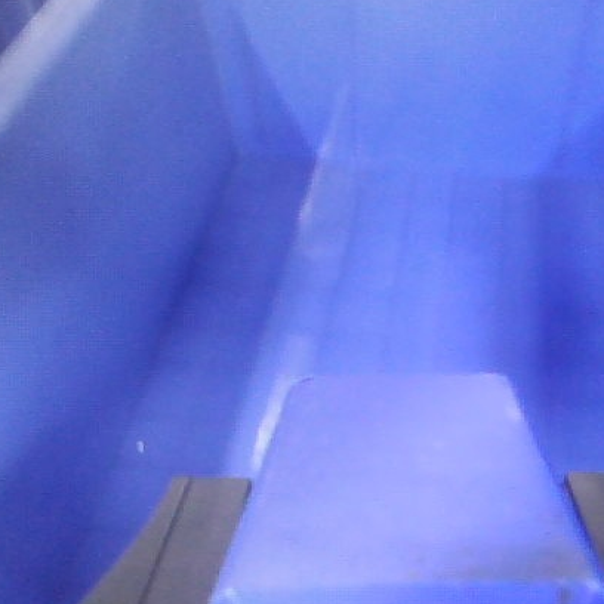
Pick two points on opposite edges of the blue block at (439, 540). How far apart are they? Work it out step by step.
Actual size ≈ 3.9 cm
Edge pixels: (234, 540), (584, 540)
Size in pixels = 584 - 234 = 350 px
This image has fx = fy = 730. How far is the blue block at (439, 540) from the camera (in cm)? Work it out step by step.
Depth = focal length * actual size / size in pixels = 730 * 3.9 / 350 = 8.1 cm
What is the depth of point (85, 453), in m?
0.337
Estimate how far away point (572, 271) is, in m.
0.456
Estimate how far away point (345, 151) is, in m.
0.514
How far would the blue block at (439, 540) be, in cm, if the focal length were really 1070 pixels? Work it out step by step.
Depth = focal length * actual size / size in pixels = 1070 * 3.9 / 350 = 11.9 cm
